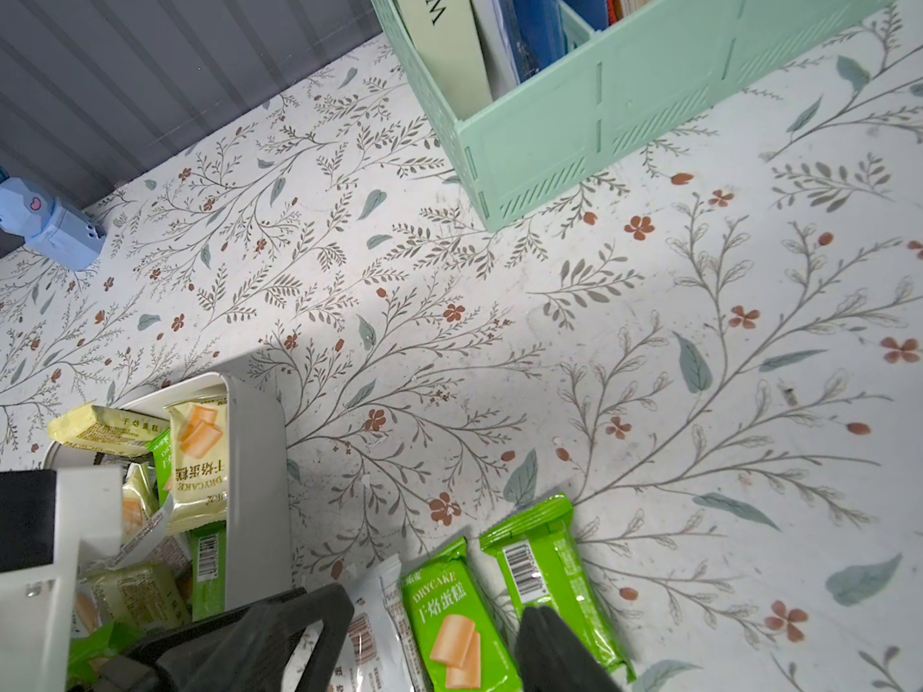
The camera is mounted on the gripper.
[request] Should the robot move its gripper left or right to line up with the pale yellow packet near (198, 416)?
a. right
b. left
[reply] b
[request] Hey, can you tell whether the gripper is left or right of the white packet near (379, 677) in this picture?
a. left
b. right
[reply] b
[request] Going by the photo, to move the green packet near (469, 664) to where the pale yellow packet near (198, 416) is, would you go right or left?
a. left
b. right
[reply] a
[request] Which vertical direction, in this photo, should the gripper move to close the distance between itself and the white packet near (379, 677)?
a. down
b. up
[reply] a
